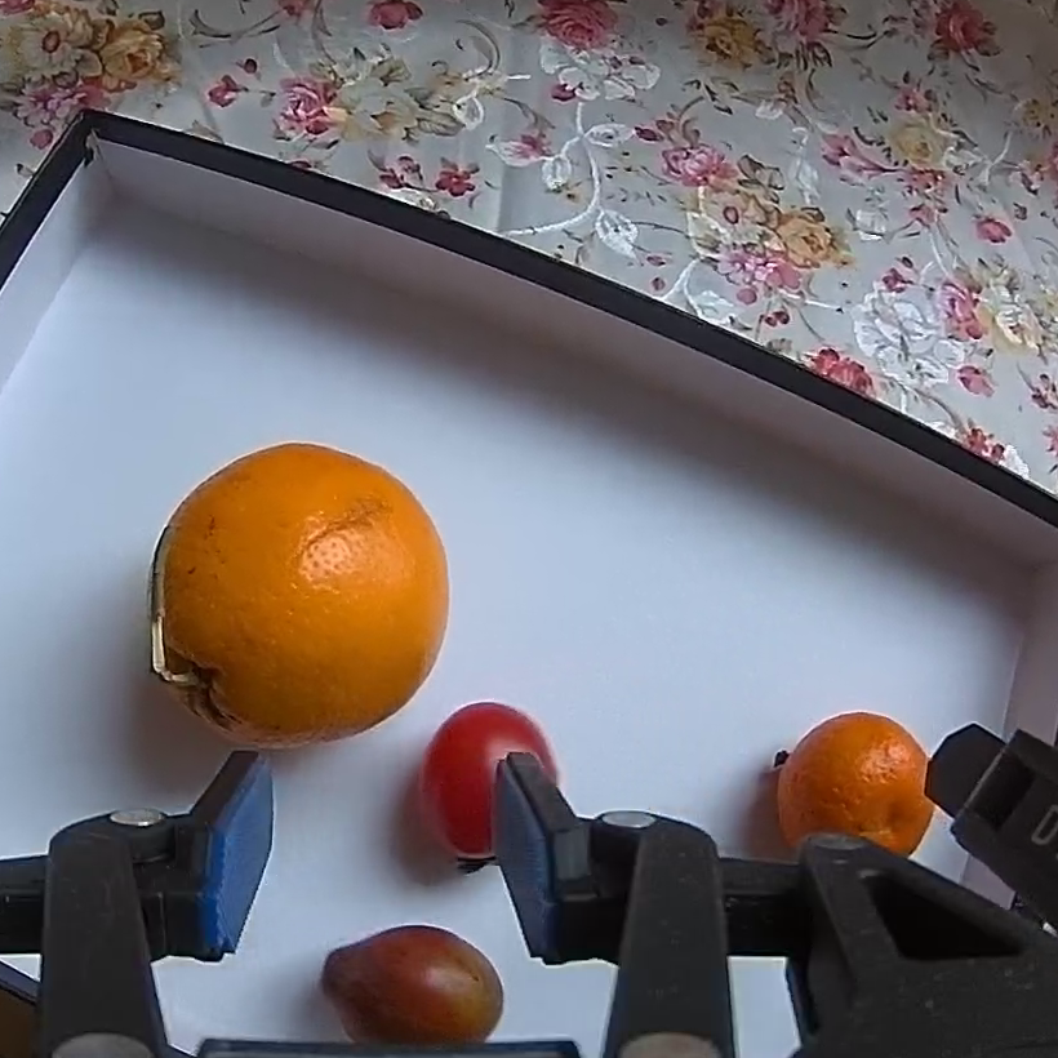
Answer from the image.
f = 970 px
**Question:** If the image is covered over from the top downward, is the tomato at 456,783 hidden before the mandarin at 298,574?
**Answer:** No.

**Question:** For a grab at the centre of this view, which way would the grab be too far relative to the mandarin at 298,574, left or right?
**Answer:** Right.

